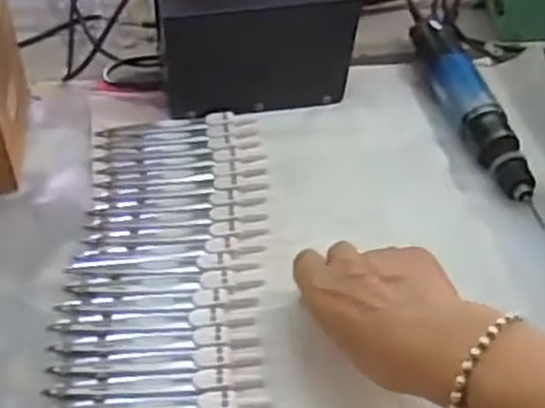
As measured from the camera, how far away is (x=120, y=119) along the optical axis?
65.7 cm

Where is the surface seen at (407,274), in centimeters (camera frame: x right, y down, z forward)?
(7.4, 3.9, 42.6)

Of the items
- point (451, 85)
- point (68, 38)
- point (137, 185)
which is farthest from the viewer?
point (68, 38)

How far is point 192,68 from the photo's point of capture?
62.9 centimetres

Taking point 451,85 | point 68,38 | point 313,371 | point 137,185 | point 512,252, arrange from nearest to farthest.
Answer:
point 313,371, point 512,252, point 137,185, point 451,85, point 68,38

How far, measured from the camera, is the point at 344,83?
67.1cm

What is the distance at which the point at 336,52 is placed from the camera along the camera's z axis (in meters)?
0.654

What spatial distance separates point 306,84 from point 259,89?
0.041m

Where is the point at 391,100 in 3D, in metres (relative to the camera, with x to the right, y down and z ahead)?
(0.104, -0.090, 0.680)

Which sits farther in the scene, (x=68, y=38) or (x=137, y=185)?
(x=68, y=38)

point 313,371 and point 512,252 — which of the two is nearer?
point 313,371

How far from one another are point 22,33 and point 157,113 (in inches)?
7.33

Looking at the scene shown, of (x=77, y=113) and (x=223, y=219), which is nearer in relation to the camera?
(x=223, y=219)

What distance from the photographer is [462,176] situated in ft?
1.993

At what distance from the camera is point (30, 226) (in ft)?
1.831

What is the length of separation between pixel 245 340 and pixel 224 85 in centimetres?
24.2

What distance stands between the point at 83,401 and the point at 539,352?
10.23 inches

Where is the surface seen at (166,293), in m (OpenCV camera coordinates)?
(-0.071, 0.060, 0.515)

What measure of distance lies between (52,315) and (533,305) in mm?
314

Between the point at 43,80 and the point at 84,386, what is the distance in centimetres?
35.2

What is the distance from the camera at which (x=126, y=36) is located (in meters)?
0.775

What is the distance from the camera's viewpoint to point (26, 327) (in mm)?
496

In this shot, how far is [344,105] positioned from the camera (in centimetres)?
67.9
